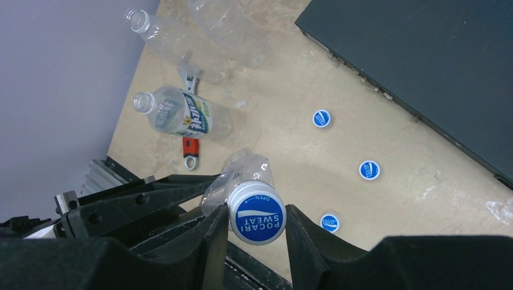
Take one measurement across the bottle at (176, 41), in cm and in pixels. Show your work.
Physical size ≈ 6.3 cm
Endpoints: (165, 59), (187, 27)
Size in the image = √((187 − 165)² + (59 − 27)²) = 39 px
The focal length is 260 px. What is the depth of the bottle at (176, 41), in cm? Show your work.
Distance from the camera = focal length × physical size ÷ size in the image = 260 × 6.3 ÷ 39 = 42.0 cm
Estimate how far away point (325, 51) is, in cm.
44.8
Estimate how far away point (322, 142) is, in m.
0.440
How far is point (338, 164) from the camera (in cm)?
42.5
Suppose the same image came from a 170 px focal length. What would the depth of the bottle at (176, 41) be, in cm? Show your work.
Distance from the camera = focal length × physical size ÷ size in the image = 170 × 6.3 ÷ 39 = 27.5 cm
